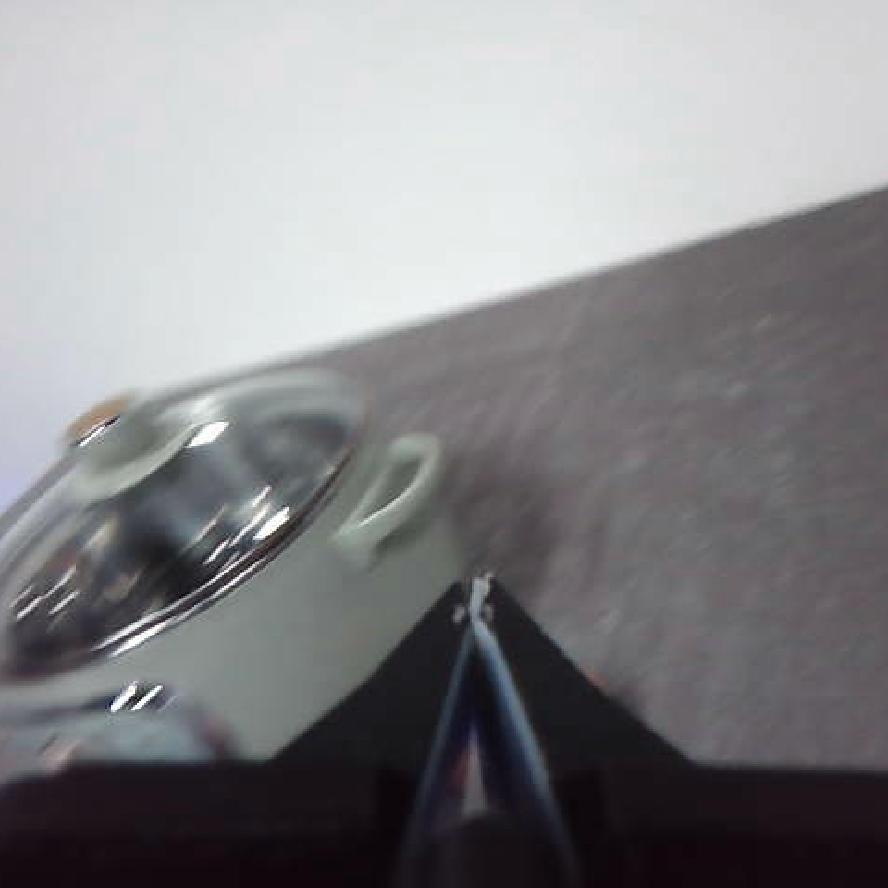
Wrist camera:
approach-axis distance from the fingertips to the lid: 28.6 centimetres
required lateral move for the lid: left
